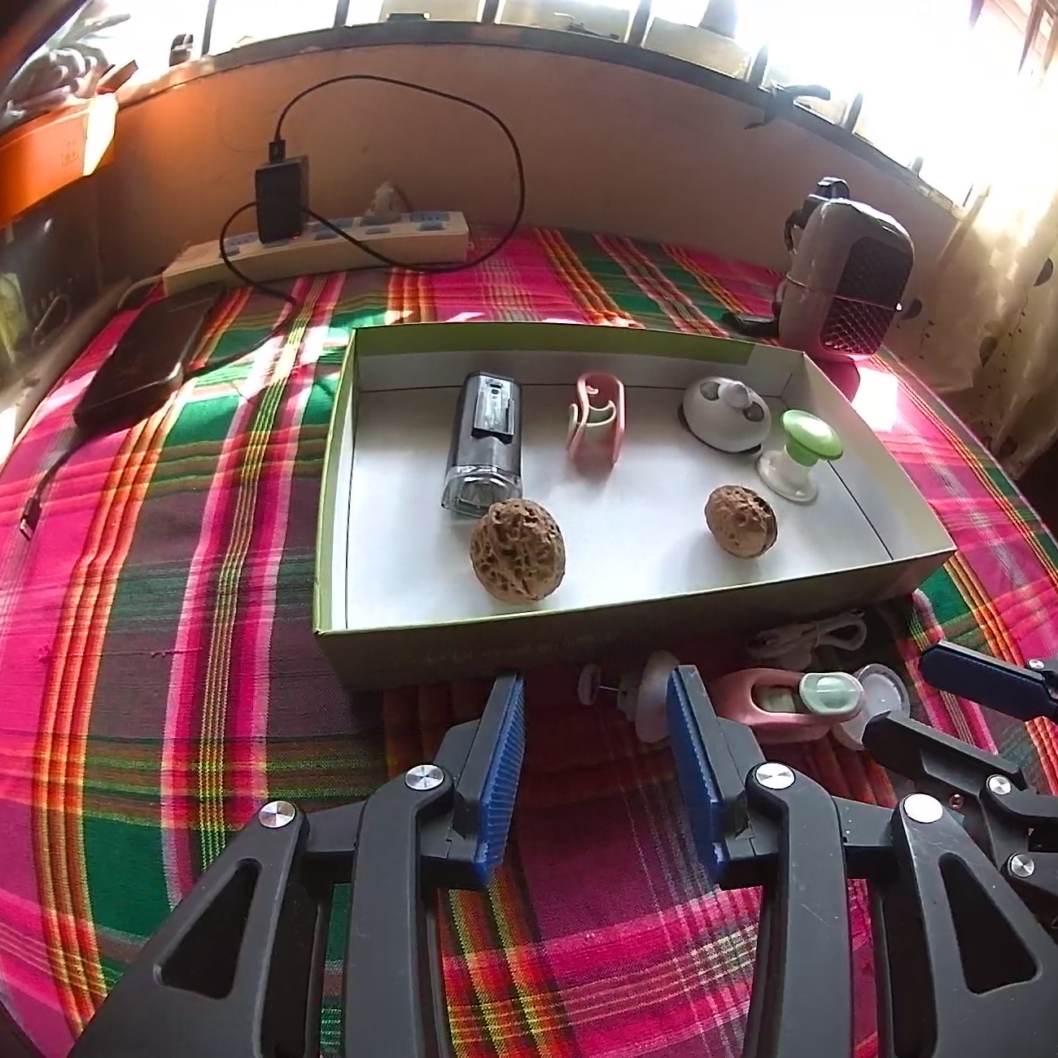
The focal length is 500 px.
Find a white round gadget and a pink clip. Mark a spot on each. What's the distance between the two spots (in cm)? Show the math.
White round gadget: at (724, 413), depth ≈ 22.7 cm
Pink clip: at (597, 413), depth ≈ 20.9 cm
Difference across the image ≈ 6.1 cm
Depth difference = 22.7 - 20.9 = 1.8 cm
Straight-line distance = √(difference across the image² + depth difference²) = √(6.1² + 1.8²) = 6.4 cm
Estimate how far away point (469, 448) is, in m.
0.168
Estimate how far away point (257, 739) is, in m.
0.113
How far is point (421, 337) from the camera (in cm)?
19.5
